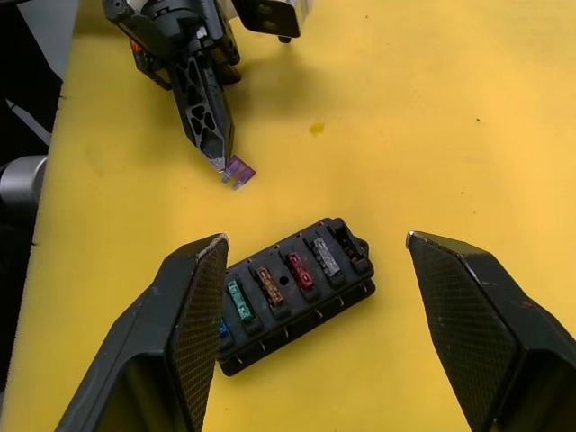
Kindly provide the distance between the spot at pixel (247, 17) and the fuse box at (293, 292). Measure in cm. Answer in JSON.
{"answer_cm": 18.7}
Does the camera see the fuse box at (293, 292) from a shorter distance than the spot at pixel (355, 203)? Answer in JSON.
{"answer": true}
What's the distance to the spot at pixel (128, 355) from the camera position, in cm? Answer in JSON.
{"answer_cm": 5.9}
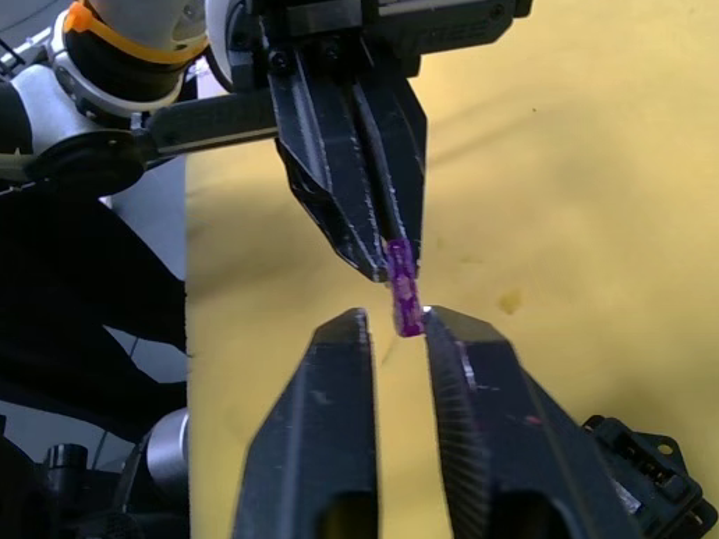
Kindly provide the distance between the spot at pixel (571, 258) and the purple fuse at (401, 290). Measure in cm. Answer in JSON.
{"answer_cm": 18.3}
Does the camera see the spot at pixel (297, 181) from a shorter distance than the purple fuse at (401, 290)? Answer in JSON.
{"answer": false}
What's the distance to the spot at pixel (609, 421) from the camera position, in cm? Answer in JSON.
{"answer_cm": 20.2}
